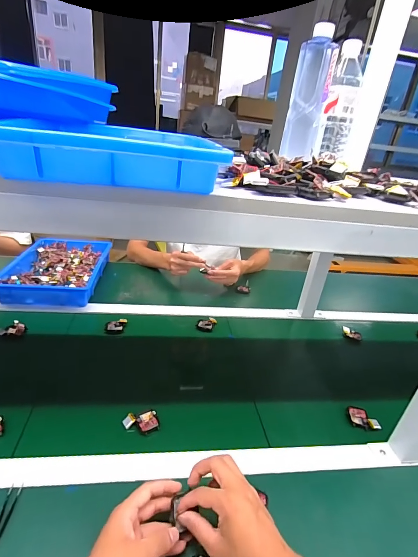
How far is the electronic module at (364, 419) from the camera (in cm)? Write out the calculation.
Endpoints: (347, 414), (380, 425)
True span ≈ 6.9 cm
Apparent span = √((380 - 347)² + (425 - 414)²) = 35 px
Focal length ≈ 310 px
Distance = focal length · true span / apparent span = 310 · 6.9 / 35 = 61.1 cm
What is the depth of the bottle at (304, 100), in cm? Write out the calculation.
Endpoints: (325, 22), (297, 158)
True span ≈ 25.7 cm
Apparent span = √((325 - 297)² + (158 - 22)²) = 139 px
Distance = focal length · true span / apparent span = 310 · 25.7 / 139 = 57.3 cm
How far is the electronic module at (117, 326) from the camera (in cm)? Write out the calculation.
Endpoints: (104, 326), (126, 325)
True span ≈ 5.5 cm
Apparent span = √((126 - 104)² + (326 - 325)²) = 22 px
Distance = focal length · true span / apparent span = 310 · 5.5 / 22 = 77.5 cm
